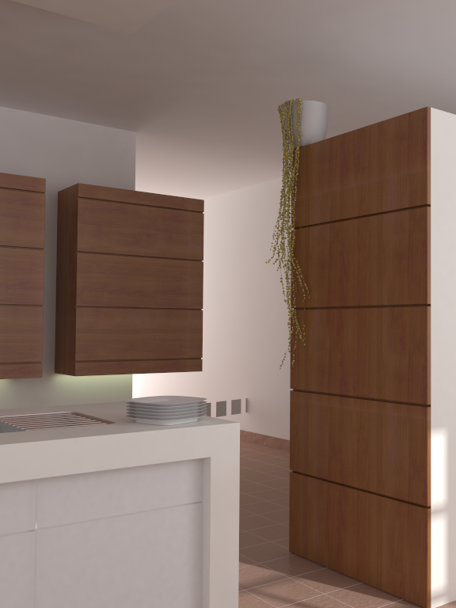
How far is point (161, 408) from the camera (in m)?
2.277
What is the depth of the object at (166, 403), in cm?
228.7
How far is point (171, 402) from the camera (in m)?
2.278
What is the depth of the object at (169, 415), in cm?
228.6
